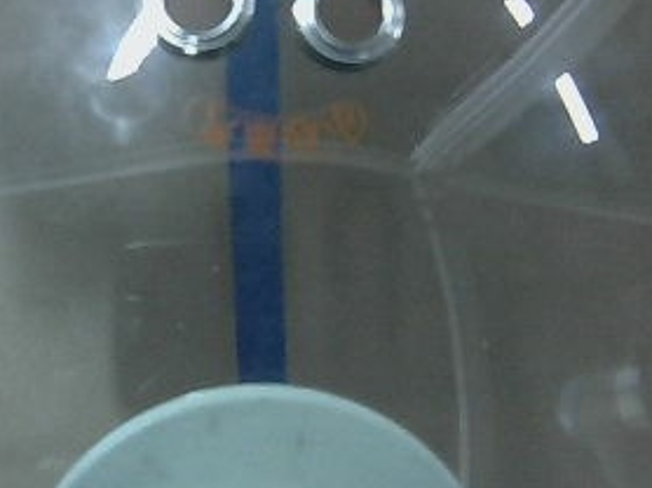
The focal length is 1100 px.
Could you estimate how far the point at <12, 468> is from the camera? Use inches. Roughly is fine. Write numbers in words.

nine inches

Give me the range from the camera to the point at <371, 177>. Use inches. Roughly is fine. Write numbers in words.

nine inches

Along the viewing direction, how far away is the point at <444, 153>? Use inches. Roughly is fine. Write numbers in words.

nine inches

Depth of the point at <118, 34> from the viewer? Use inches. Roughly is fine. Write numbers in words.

eight inches

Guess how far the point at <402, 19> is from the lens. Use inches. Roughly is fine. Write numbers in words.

nine inches

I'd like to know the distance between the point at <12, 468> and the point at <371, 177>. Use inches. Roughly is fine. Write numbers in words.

four inches

